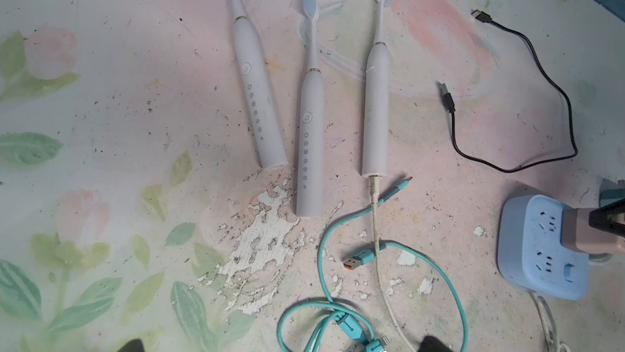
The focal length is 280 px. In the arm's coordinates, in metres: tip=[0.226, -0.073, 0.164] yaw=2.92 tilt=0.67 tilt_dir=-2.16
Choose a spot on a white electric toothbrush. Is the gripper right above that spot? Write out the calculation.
White electric toothbrush: pixel (377, 73)
Going straight down, the gripper lands at: (232, 273)
Offset right in the picture: about 0.141 m
Offset up in the picture: about 0.184 m
Picture right, in the arm's axes = (cos(yaw), sin(yaw)) = (cos(2.92), sin(2.92)) = (-0.976, 0.220)
Picture up, in the arm's axes = (-sin(yaw), cos(yaw)) = (-0.220, -0.976)
Move = offset right * picture right + offset up * picture up = 0.141 * (-0.976, 0.220) + 0.184 * (-0.220, -0.976) = (-0.178, -0.149) m
Target = tip + move = (0.226, -0.073) + (-0.178, -0.149) = (0.048, -0.222) m
Length of the move = sqrt((-0.178)^2 + (-0.149)^2) = 0.232 m
Lined up (within 0.02 m)? 0.232 >= 0.02, so no
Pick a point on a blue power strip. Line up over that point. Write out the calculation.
Blue power strip: pixel (539, 265)
Going straight down, the gripper lands at: (232, 273)
Offset right in the picture: about 0.316 m
Offset up in the picture: about -0.001 m
Picture right, in the arm's axes = (cos(yaw), sin(yaw)) = (cos(2.92), sin(2.92)) = (-0.976, 0.220)
Picture up, in the arm's axes = (-sin(yaw), cos(yaw)) = (-0.220, -0.976)
Move = offset right * picture right + offset up * picture up = 0.316 * (-0.976, 0.220) + (-0.001) * (-0.220, -0.976) = (-0.308, 0.070) m
Target = tip + move = (0.226, -0.073) + (-0.308, 0.070) = (-0.082, -0.003) m
Length of the move = sqrt((-0.308)^2 + 0.070^2) = 0.316 m
Lined up before moving (within 0.02 m)? 0.316 >= 0.02, so no
